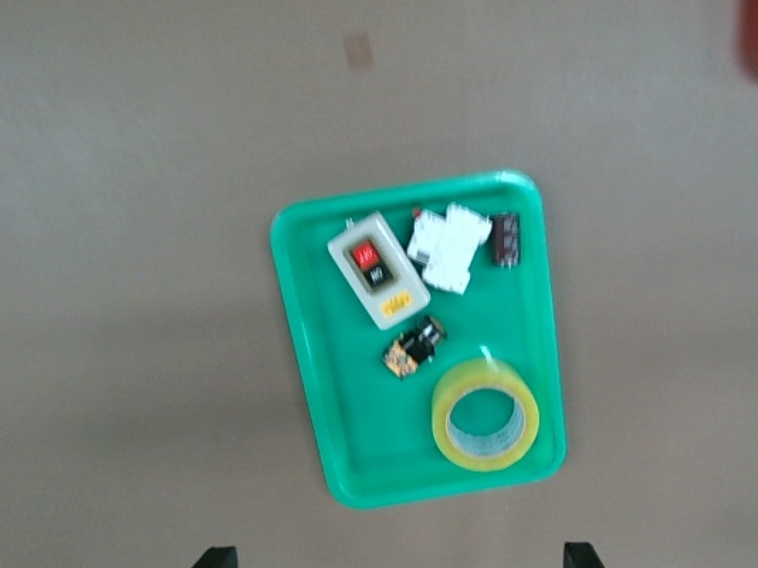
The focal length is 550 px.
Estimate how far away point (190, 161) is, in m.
0.521
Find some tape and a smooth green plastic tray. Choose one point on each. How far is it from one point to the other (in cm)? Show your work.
Tape: at (501, 448), depth ≈ 58.2 cm
Smooth green plastic tray: at (382, 460), depth ≈ 62.0 cm
Offset across the image ≈ 13.2 cm
Depth offset = 62.0 − 58.2 = 3.8 cm
Distance = √(offset across the image² + depth offset²) = √(13.2² + 3.8²) = 13.7 cm
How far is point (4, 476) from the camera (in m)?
0.601
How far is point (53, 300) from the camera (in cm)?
55.1
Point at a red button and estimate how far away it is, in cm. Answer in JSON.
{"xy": [364, 254], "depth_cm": 50.6}
